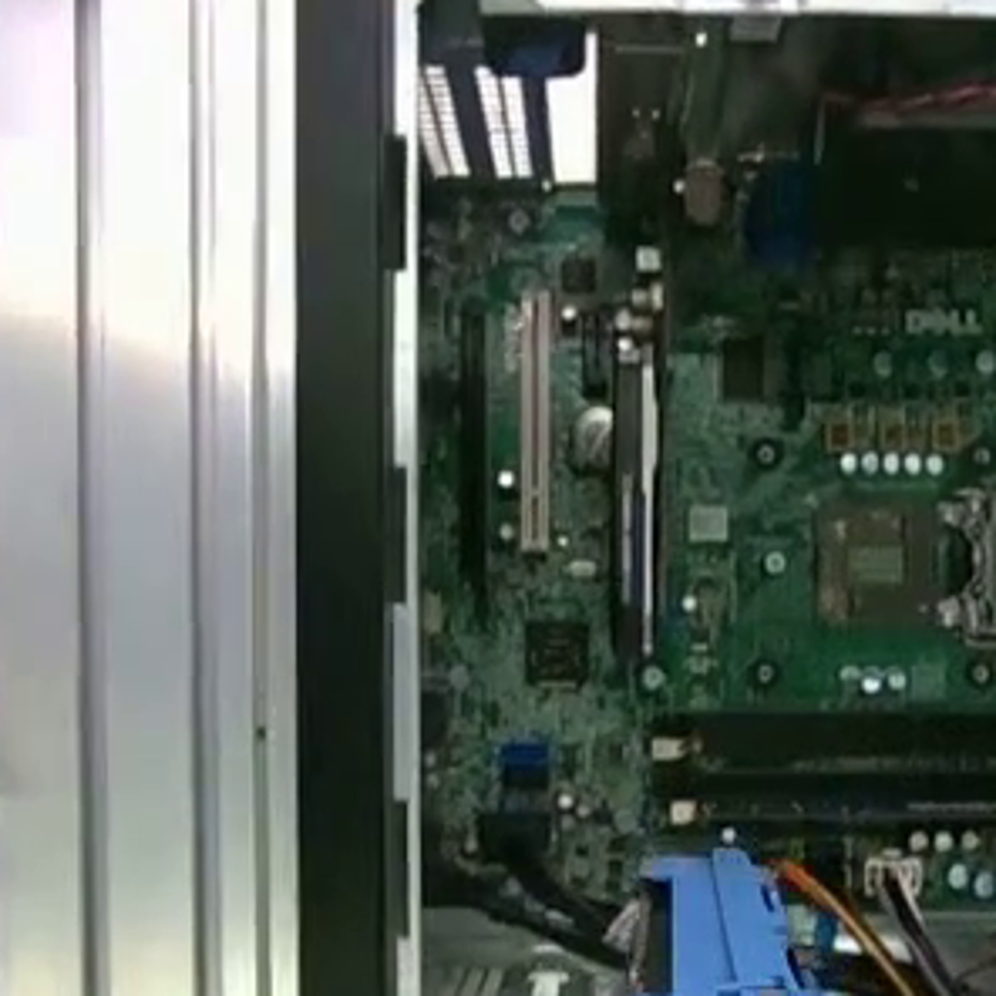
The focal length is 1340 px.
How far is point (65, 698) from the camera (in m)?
0.47
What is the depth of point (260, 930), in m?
0.48
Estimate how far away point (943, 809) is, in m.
0.46
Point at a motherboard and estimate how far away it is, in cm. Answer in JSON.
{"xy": [792, 543], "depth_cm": 45.9}
